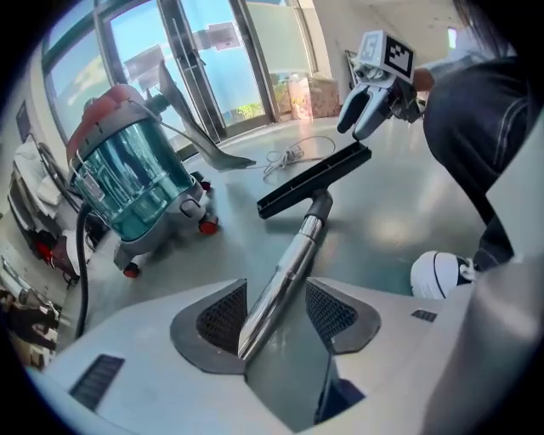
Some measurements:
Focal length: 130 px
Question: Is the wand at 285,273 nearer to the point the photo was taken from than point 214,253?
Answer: Yes

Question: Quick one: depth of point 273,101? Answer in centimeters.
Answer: 139.9 centimeters

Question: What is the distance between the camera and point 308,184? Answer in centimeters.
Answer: 24.4 centimeters

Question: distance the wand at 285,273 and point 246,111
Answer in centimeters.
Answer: 193.9 centimeters

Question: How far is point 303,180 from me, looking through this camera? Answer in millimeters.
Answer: 260 millimeters

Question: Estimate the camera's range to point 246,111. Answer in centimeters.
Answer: 138.7 centimeters

